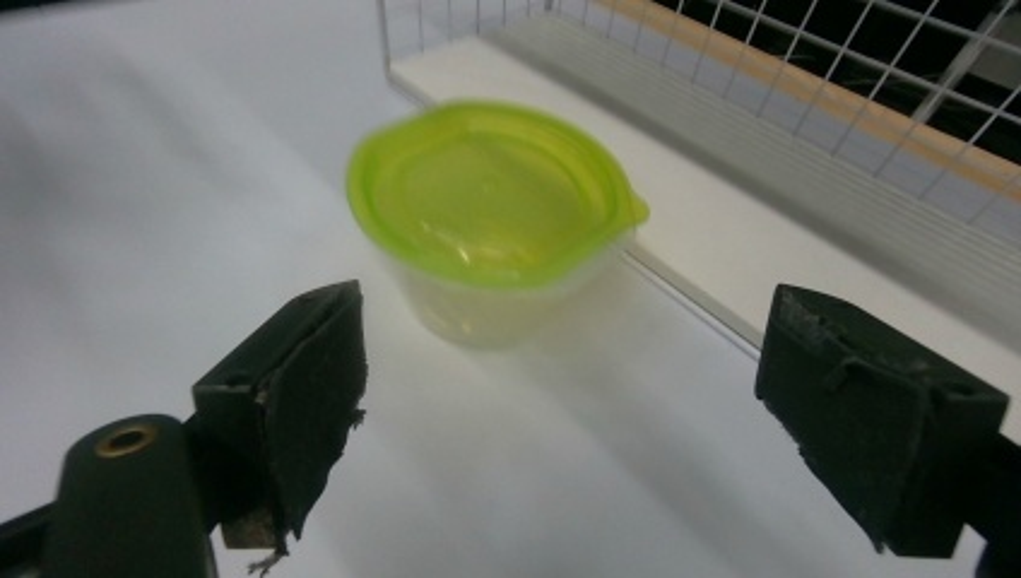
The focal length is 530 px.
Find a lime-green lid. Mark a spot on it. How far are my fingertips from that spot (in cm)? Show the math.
Where the fingertips would meet: at (551, 319), depth ~ 11.2 cm
Lime-green lid: at (490, 198), depth ~ 20.3 cm
Ahead = object depth - fingertip depth = 20.3 - 11.2 = 9.1 cm
Right of the fingertips ~ -1.6 cm
Down from the fingertips ~ -4.1 cm
Total distance = sqrt(ahead**2 + right**2 + down**2) = sqrt(9.1**2 + (-1.6)**2 + (-4.1)**2) = 10.1 cm
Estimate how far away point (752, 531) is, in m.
0.18
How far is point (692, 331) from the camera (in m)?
0.24
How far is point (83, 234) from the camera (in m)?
0.24
